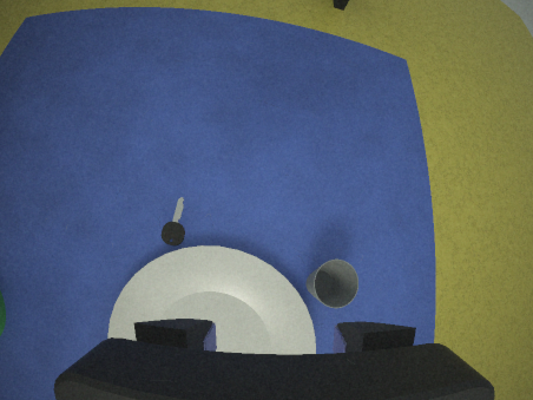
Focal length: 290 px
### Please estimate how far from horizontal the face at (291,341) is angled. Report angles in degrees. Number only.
12

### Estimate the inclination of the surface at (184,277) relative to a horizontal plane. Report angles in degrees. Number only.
14

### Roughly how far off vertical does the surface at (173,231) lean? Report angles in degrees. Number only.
90

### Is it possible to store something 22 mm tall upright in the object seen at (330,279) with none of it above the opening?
yes

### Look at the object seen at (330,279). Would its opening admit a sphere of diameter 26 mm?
yes

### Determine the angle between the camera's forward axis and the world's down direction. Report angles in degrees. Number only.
19

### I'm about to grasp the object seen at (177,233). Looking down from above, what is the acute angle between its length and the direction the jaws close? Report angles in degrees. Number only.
81

